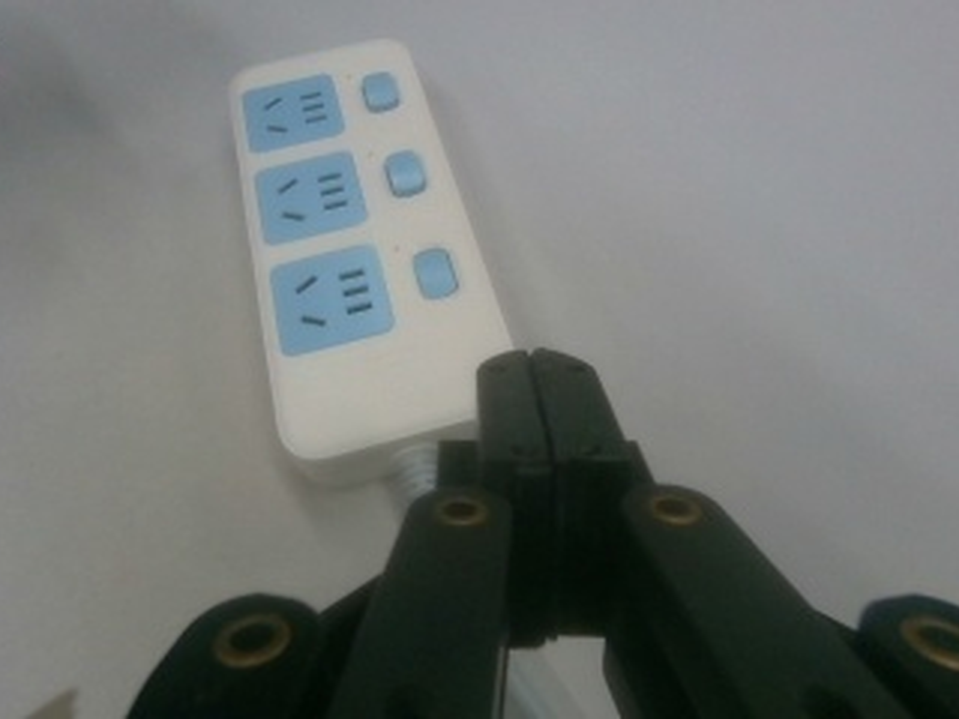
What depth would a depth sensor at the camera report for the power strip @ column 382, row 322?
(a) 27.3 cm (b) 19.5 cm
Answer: (b)
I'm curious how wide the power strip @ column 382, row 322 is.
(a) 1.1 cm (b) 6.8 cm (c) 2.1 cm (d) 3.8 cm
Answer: (b)
